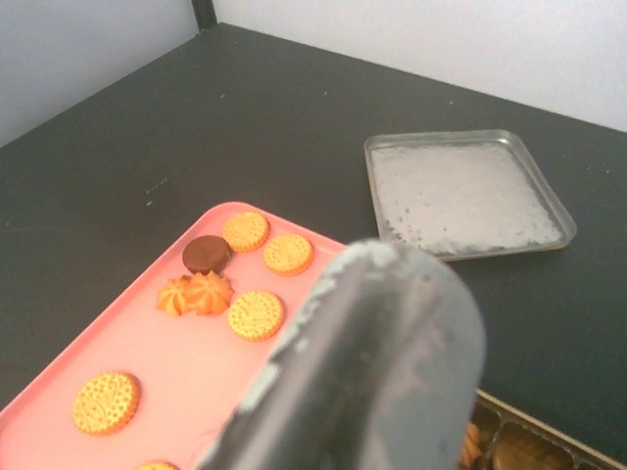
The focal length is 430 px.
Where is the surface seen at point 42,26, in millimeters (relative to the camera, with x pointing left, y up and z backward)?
(407, 313, -632)

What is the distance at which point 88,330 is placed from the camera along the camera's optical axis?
0.367m

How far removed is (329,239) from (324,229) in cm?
2.9

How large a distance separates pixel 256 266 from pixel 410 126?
0.283 metres

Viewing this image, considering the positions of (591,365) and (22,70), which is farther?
(22,70)

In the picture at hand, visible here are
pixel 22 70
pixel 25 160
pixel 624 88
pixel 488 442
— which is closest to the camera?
pixel 488 442

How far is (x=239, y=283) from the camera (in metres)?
0.399

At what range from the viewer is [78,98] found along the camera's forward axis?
71.8cm

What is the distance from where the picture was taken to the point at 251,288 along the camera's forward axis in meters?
0.395

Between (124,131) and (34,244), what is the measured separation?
0.206 meters

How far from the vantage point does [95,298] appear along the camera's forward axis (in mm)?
404

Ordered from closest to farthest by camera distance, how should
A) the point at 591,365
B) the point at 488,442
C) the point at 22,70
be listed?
the point at 488,442
the point at 591,365
the point at 22,70

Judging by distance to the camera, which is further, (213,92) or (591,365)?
(213,92)

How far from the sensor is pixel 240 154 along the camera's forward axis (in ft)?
1.755

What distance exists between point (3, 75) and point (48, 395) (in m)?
0.515

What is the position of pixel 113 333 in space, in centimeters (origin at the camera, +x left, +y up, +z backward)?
(17.8, -8.7, -37.5)

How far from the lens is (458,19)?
56.4cm

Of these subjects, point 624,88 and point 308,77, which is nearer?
point 624,88

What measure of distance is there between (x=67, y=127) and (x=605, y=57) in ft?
2.328

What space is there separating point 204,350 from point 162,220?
17.4cm

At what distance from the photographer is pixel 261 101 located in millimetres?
614

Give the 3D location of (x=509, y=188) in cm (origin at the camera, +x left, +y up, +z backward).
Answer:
(-21.1, 5.0, -45.3)

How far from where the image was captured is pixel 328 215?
452 millimetres
